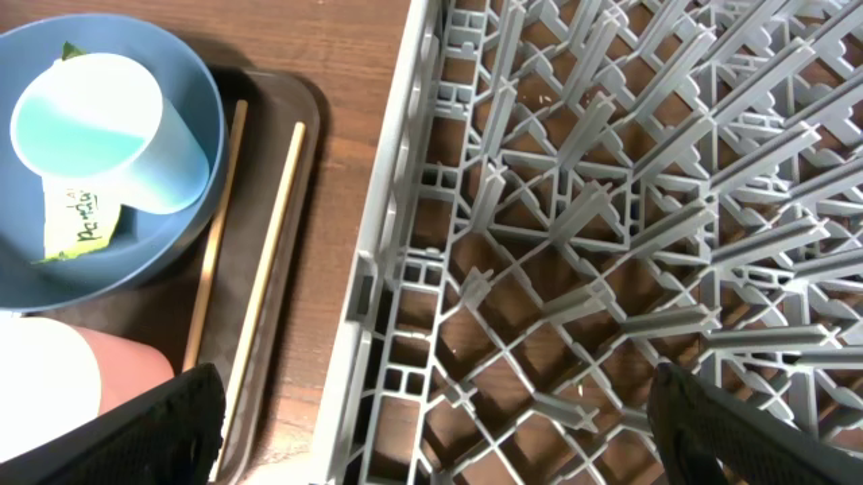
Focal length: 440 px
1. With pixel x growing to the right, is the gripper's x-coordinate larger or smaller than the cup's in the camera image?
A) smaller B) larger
B
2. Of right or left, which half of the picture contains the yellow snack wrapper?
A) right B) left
B
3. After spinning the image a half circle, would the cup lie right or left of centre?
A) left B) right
B
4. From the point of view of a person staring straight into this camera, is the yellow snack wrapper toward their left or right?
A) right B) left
A
